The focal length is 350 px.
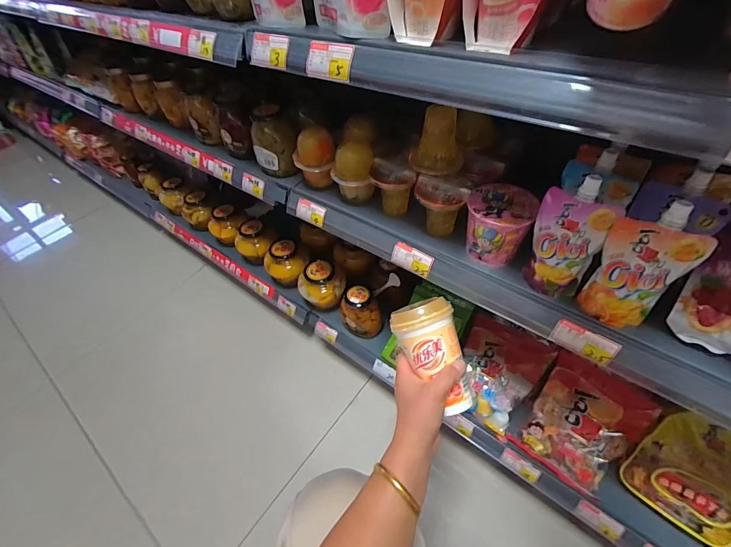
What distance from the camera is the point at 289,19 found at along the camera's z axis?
47.7 centimetres

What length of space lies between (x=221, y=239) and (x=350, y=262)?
1.581 ft

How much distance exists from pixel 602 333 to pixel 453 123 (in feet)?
1.186

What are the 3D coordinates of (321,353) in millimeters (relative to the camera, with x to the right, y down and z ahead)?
(-147, 263, 1149)

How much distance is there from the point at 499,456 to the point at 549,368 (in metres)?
0.214

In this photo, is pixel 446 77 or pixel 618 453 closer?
pixel 446 77

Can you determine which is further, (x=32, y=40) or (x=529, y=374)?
(x=32, y=40)

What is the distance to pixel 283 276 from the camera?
39.99 inches

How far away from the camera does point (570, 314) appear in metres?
0.486

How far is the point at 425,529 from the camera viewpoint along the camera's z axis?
0.770m

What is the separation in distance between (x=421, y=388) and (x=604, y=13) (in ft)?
1.274

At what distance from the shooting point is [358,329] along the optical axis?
0.903 m

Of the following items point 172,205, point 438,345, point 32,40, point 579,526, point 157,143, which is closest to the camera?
point 438,345

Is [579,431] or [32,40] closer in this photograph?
[579,431]

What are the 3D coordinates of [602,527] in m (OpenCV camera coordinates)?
(0.435, 0.467, 0.662)

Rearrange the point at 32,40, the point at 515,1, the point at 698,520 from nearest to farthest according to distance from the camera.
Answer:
the point at 515,1 < the point at 698,520 < the point at 32,40

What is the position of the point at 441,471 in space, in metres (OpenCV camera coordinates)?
(0.175, 0.460, 0.825)

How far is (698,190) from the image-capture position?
38.7 centimetres

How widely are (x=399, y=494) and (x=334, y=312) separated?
0.605 m

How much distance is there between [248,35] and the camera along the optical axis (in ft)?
1.714

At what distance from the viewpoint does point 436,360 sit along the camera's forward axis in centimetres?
43.2

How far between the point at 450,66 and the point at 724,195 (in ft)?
1.226

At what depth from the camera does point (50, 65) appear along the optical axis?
5.431 ft
